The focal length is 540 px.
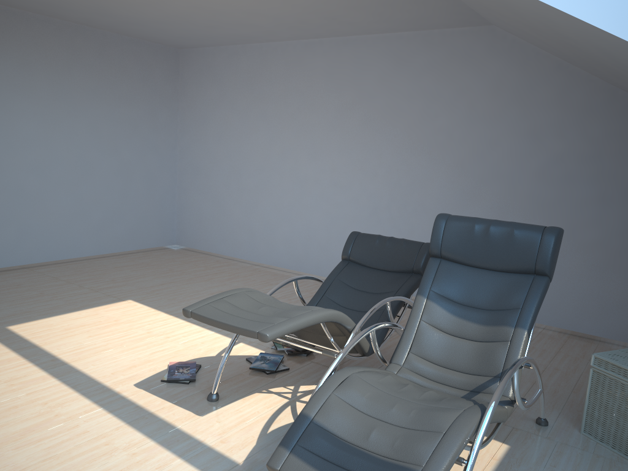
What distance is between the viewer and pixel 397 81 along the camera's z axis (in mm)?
6040

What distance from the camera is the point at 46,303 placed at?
204 inches

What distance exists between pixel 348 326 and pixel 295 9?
3.44 meters

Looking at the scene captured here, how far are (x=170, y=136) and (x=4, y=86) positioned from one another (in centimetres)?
239

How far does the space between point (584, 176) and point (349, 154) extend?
101 inches

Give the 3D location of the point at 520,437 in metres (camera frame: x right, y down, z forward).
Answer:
(1.22, 1.19, 3.21)

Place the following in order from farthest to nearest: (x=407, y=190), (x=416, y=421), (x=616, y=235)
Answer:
1. (x=407, y=190)
2. (x=616, y=235)
3. (x=416, y=421)

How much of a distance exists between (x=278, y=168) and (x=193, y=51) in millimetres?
2277

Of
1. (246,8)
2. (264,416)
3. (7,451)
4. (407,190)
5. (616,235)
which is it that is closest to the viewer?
(7,451)

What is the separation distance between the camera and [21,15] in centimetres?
606

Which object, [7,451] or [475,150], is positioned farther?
[475,150]

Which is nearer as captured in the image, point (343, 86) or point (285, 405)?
point (285, 405)

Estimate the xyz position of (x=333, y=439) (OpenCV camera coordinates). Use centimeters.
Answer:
(8, 84, 224)

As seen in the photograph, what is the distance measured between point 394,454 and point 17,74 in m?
6.02

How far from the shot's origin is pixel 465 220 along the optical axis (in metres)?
3.34

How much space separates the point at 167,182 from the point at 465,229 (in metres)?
5.73

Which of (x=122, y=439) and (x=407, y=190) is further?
(x=407, y=190)

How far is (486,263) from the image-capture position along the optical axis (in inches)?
127

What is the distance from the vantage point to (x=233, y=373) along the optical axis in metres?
3.85

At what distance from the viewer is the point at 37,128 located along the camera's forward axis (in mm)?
6378

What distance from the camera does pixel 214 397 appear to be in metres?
3.41

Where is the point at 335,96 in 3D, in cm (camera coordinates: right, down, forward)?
(26, -166, 651)

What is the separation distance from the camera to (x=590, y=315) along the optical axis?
5138 mm
